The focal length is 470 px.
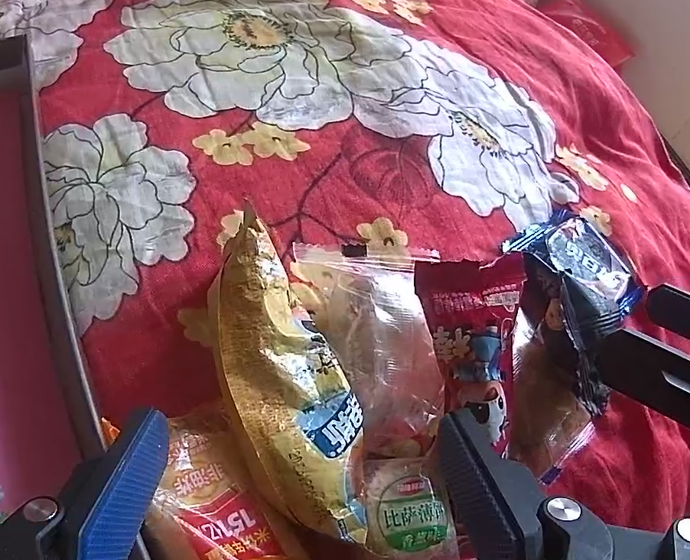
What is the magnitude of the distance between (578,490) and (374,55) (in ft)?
0.807

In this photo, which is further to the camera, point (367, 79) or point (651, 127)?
point (651, 127)

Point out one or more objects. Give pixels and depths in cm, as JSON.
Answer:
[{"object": "tray", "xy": [47, 259], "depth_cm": 13.5}, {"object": "yellow bag", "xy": [278, 379], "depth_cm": 13.0}]

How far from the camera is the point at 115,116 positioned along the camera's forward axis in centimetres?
19.9

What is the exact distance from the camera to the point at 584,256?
0.215m

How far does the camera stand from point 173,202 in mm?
181

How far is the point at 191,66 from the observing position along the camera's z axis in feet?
0.745

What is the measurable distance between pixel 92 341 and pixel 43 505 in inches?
3.73

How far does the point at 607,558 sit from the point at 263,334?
103mm

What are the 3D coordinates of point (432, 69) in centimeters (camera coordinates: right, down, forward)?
(5.4, -12.5, 25.9)

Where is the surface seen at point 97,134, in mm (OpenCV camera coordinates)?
(-115, -69, 193)

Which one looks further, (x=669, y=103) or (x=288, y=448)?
(x=669, y=103)

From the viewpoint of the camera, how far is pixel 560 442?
0.158 m

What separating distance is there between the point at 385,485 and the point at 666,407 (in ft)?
0.290

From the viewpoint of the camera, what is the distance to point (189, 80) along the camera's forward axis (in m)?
0.221

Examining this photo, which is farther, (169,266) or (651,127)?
(651,127)

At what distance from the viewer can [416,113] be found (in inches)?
9.12

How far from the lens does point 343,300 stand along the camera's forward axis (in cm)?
15.1
